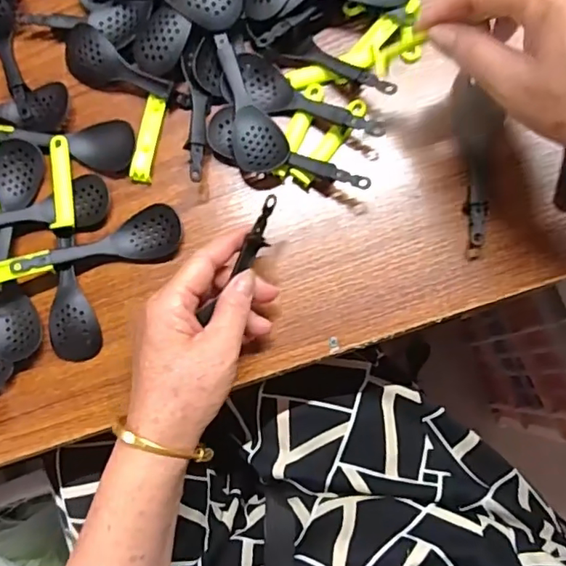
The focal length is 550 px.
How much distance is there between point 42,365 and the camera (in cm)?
41.1

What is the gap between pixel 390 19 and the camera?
0.429 m

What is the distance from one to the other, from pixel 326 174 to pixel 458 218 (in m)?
0.101

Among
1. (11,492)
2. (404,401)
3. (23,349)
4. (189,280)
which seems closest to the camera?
(189,280)

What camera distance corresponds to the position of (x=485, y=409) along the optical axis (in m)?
1.057

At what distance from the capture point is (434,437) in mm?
477

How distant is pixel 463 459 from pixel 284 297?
0.740 feet

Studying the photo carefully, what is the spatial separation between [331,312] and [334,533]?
170mm

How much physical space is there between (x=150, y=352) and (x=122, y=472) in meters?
0.075

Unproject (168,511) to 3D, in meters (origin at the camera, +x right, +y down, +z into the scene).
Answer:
(-0.072, 0.144, 0.325)

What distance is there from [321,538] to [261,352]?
0.149 m

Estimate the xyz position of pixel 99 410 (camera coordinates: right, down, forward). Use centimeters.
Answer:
(-14.0, 9.8, 39.7)

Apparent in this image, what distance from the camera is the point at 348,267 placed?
0.414 meters

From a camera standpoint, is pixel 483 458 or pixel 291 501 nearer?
pixel 291 501

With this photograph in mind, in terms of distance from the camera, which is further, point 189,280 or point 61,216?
point 61,216

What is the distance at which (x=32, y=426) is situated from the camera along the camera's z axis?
1.319 ft

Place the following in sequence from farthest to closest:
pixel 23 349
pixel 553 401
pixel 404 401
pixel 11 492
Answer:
pixel 553 401 → pixel 11 492 → pixel 404 401 → pixel 23 349

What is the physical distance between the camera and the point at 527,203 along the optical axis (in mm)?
415

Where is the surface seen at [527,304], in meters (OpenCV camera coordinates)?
(0.313, 0.031, 0.734)

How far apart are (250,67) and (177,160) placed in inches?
3.54

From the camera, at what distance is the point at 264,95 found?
0.437 m

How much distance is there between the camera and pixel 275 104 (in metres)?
0.429
